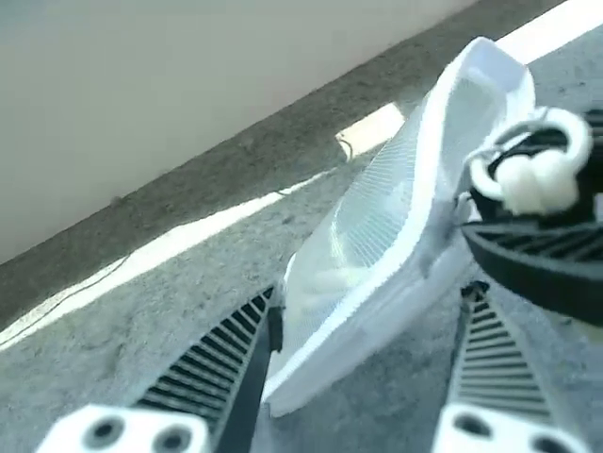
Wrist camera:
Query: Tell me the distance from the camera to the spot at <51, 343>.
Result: approx. 384 millimetres
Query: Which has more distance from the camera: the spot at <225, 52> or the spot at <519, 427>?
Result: the spot at <225, 52>
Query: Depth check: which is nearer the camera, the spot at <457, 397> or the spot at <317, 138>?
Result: the spot at <457, 397>
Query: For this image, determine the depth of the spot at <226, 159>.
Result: approx. 511 millimetres
